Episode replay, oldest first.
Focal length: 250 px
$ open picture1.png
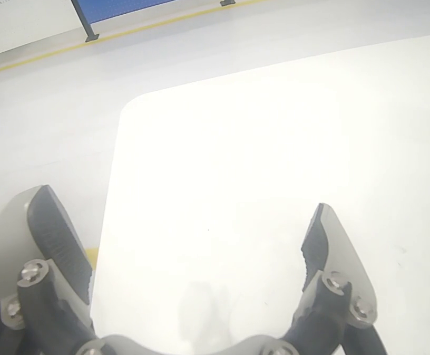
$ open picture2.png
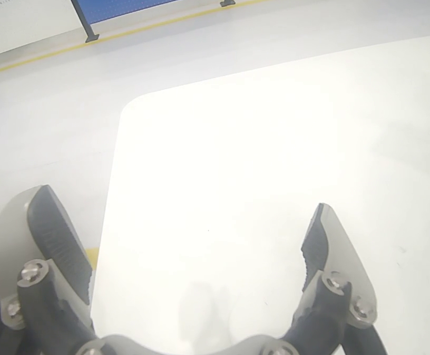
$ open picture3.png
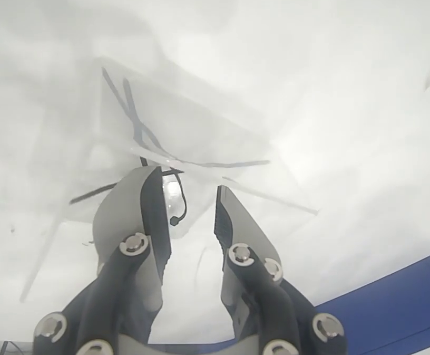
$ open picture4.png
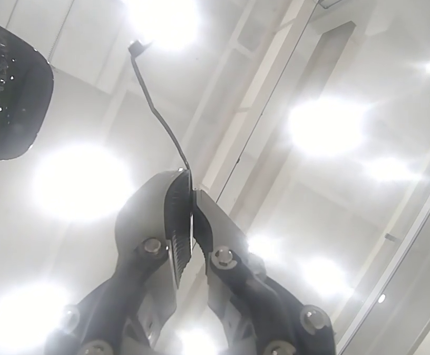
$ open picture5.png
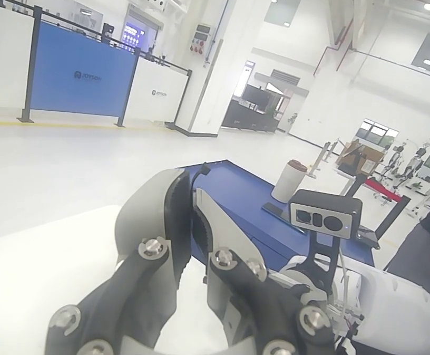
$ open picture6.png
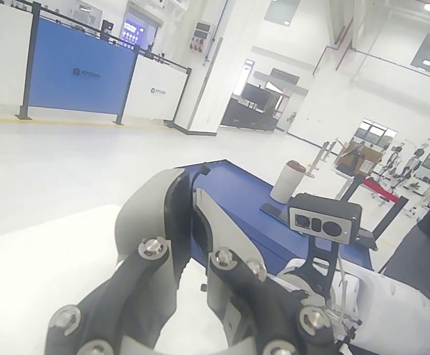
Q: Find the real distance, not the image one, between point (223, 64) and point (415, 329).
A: 4.658m.
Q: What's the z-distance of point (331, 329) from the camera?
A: 0.071m.
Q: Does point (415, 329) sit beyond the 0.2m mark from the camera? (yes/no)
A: Yes.
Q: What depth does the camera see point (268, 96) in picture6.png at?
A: 6.467m.
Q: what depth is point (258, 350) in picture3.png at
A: 0.062m.
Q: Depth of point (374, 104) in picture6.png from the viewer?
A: 6.311m.
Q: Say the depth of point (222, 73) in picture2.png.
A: 1.797m.
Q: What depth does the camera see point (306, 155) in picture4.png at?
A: 4.461m.
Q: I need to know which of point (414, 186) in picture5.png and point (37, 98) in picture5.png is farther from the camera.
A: Point (414, 186) in picture5.png.
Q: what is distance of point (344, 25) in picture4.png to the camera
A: 4.915m.
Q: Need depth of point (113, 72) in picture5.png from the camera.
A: 3.318m.
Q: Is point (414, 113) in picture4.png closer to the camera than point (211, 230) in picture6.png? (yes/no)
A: No.
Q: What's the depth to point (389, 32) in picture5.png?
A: 6.158m.
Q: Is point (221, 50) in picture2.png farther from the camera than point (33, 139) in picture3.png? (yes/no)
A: Yes.
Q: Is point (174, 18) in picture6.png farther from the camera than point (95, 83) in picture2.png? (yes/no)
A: Yes.
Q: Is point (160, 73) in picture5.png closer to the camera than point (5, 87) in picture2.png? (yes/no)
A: No.
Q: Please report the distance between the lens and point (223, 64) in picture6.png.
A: 4.470m.
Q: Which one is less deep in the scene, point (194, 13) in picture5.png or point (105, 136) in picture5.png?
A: Point (105, 136) in picture5.png.
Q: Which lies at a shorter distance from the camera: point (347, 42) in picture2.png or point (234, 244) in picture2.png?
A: Point (234, 244) in picture2.png.
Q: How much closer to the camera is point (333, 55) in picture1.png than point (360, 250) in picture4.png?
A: 3.399m.
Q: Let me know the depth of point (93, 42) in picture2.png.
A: 2.540m.
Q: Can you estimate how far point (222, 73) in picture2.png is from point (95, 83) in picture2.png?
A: 1.031m.
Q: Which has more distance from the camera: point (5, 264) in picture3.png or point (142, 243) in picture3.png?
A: Point (5, 264) in picture3.png.
